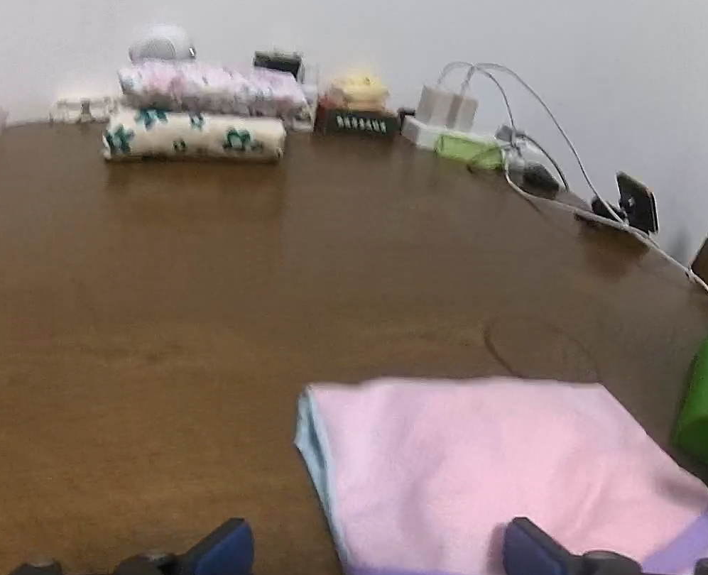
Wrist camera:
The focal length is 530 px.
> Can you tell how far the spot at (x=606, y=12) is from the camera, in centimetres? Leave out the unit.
80
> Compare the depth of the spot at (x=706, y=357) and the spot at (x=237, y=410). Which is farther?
spot at (x=706, y=357)
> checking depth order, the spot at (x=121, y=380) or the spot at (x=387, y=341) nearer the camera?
spot at (x=121, y=380)
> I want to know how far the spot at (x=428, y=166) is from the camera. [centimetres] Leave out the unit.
64
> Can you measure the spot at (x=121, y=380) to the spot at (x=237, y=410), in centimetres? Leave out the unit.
6
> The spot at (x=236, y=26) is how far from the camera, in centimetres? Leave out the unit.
68
